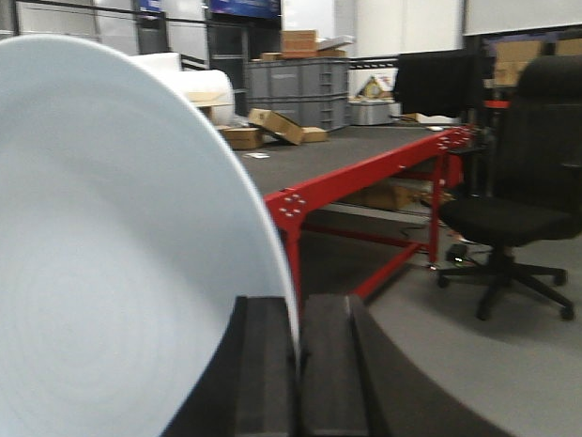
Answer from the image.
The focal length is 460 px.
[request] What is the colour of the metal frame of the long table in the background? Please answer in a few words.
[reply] Bright red
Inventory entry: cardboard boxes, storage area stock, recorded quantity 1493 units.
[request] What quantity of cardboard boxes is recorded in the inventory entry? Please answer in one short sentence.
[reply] The recorded quantity is 1493 units.
[request] Quick sanity check: the spot at (165, 230) more than 9cm out from the camera?
[reply] Yes.
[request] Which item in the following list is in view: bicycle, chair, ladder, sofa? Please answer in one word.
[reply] Chair
[request] For this image, determine the depth of the spot at (219, 150). I need it in centimetres. Roughly is fine.
[reply] Approximately 13cm.
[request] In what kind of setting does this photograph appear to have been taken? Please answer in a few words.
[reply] A workshop or warehouse
